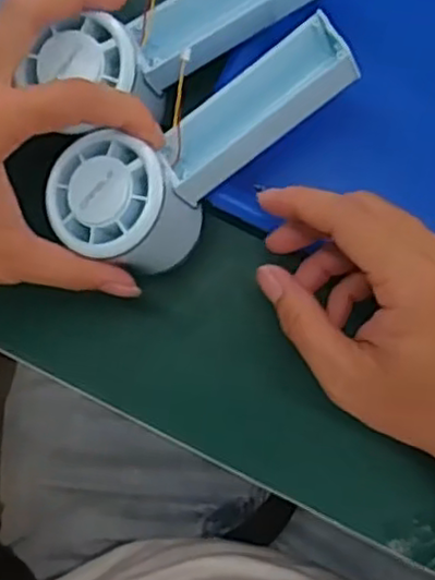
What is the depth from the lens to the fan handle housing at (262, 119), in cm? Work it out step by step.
Edge pixels: (173, 181), (348, 46)
Real span across the line of sight ~ 10.2 cm
Span in pixels = sqrt((348 - 173)**2 + (181 - 46)**2) = 221 px
Focal length ~ 730 px
Distance = focal length * real span / span in pixels = 730 * 10.2 / 221 = 33.7 cm
